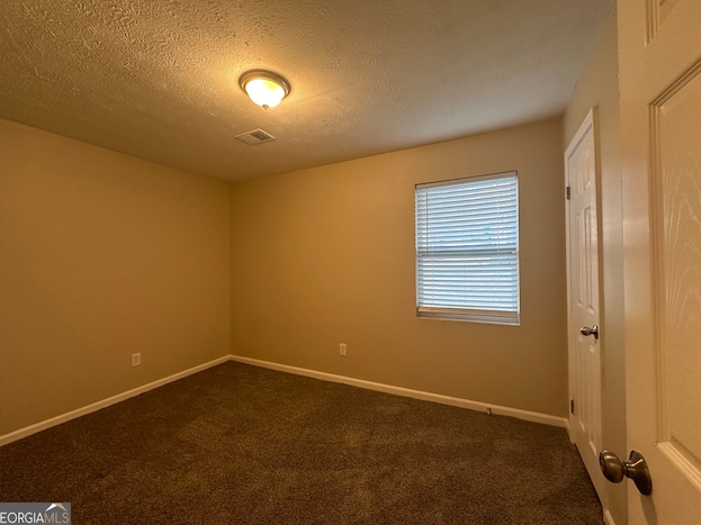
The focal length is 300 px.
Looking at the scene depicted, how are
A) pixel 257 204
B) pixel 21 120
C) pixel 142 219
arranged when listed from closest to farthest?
pixel 21 120 < pixel 142 219 < pixel 257 204

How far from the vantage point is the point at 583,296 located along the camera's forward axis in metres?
1.85

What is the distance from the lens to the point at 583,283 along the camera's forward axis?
1841 mm

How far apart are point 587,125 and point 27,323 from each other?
4.09 meters

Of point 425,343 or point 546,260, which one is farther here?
point 425,343

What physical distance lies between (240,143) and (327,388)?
2.57m

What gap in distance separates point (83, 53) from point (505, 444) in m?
3.51

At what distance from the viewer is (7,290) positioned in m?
2.24

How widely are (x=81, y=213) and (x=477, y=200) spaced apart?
3.52 metres

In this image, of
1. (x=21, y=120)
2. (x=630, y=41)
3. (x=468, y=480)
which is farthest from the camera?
(x=21, y=120)

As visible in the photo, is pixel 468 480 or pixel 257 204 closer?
pixel 468 480

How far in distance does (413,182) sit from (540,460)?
2349mm

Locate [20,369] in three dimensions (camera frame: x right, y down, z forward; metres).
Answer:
(-2.53, 0.82, 2.30)

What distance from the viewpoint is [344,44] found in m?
1.53

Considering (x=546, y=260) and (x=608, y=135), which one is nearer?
(x=608, y=135)

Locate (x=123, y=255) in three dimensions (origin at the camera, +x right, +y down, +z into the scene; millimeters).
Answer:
(-2244, -68, 2948)

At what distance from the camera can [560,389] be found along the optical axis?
7.73 feet

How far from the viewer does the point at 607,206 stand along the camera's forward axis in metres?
1.46

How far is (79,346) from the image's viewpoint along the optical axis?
263 cm

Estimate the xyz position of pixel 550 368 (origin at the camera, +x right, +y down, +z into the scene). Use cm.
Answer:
(159, 84, 238)

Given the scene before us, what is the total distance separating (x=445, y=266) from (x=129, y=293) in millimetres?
3122

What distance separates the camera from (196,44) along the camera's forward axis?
1.51 meters

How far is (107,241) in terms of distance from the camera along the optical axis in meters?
2.83
